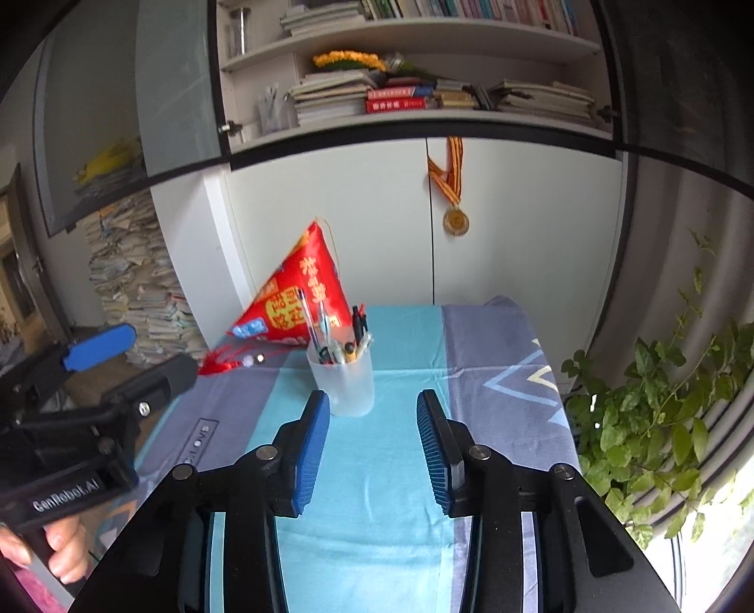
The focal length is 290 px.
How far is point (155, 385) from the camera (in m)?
0.10
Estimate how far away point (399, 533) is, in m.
0.22
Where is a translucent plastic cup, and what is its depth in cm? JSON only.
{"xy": [347, 384], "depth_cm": 31.5}
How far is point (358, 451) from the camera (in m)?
0.31
